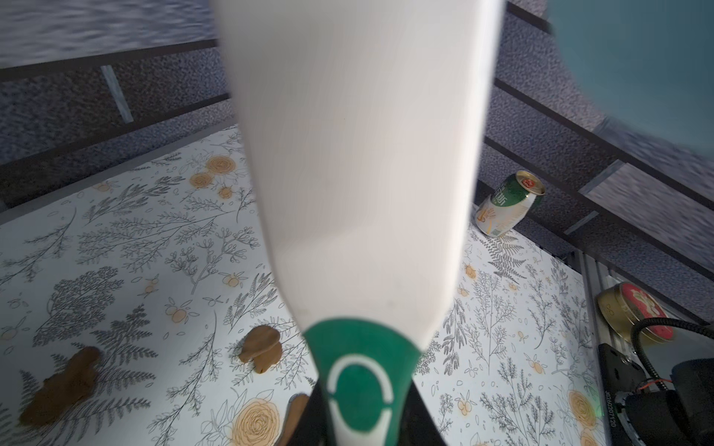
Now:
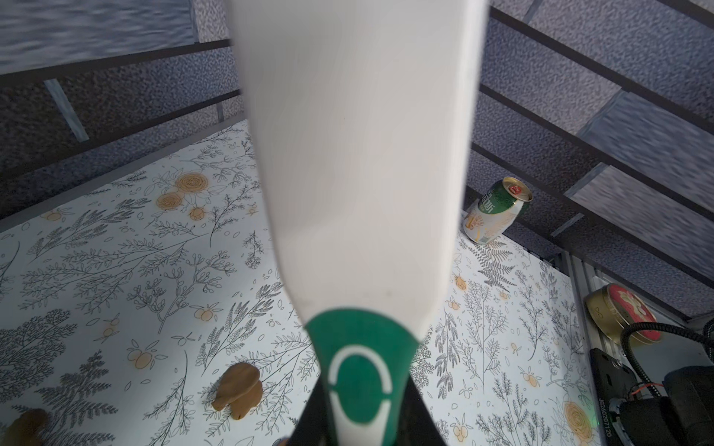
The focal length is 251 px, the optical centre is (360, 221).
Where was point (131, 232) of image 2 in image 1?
[168, 205]
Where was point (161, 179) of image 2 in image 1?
[193, 160]
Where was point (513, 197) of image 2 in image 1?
[526, 190]
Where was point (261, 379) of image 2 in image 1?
[281, 341]
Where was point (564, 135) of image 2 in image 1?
[580, 132]
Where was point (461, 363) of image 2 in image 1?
[467, 345]
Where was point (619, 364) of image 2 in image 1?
[628, 360]
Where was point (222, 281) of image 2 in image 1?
[247, 254]
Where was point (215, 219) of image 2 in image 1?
[242, 198]
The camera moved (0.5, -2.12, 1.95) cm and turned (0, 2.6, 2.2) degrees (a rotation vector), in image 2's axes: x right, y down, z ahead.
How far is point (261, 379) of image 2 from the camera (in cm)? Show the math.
Match in image 1: (281, 341)
Lens distortion: small, but non-square pixels can throw off triangulation
Depth by eye ≈ 25.0 cm
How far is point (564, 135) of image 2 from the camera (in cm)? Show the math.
Match in image 1: (580, 132)
Lens distortion: small
Without the rotation = (580, 132) rotated by (0, -2.6, -2.2) degrees = (557, 127)
Disparity in y = 127 - 135 = -8 px, too small to triangulate
Depth by eye ≈ 44.2 cm
